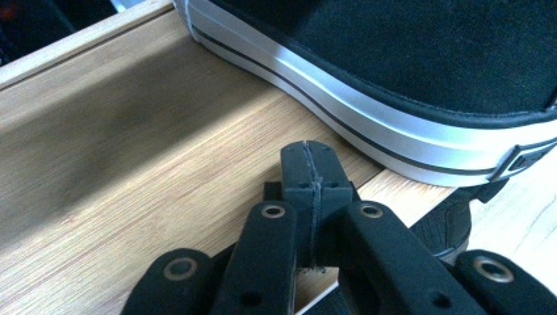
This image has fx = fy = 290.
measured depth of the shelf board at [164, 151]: 5.3 inches
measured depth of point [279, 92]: 5.7 inches
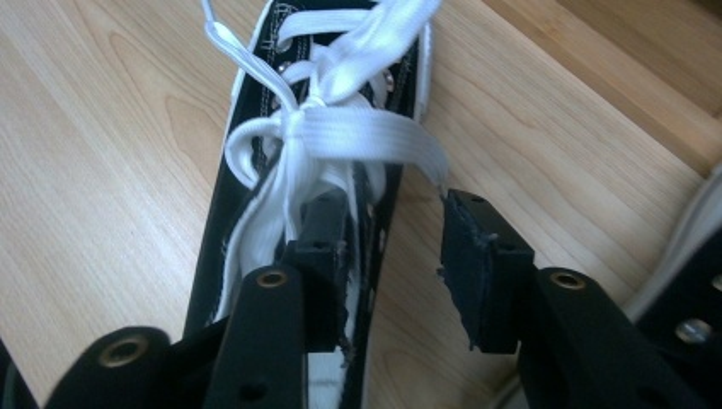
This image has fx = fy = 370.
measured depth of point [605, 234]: 6.8 inches
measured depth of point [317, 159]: 3.5 inches
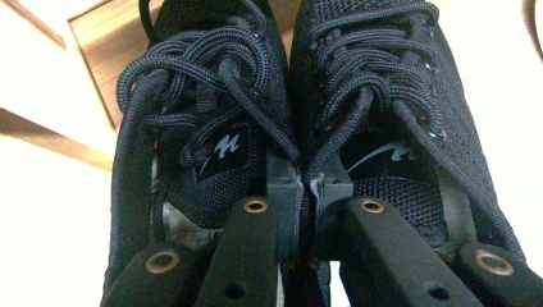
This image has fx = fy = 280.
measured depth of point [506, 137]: 7.9 inches
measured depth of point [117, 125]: 8.8 inches
